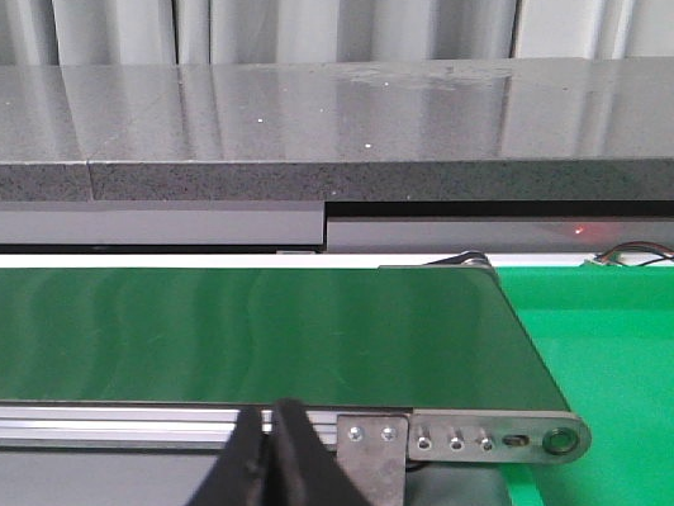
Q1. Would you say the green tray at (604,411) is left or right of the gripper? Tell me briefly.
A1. Right.

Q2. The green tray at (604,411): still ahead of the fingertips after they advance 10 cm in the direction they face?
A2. yes

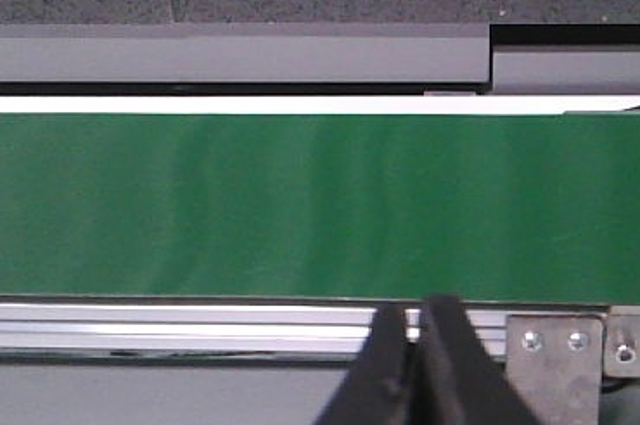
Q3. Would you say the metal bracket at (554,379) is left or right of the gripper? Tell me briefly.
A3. Right.

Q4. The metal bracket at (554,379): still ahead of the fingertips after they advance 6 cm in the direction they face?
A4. yes

